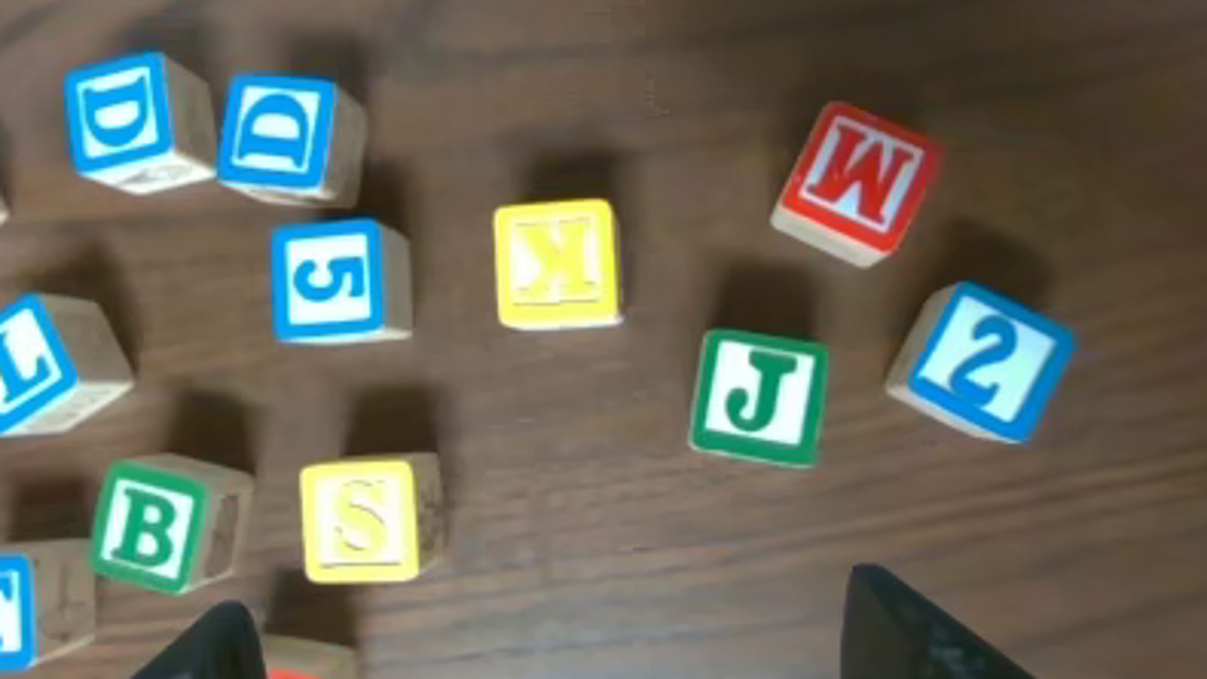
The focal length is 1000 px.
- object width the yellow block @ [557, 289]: 3 cm
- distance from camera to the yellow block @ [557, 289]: 25 cm
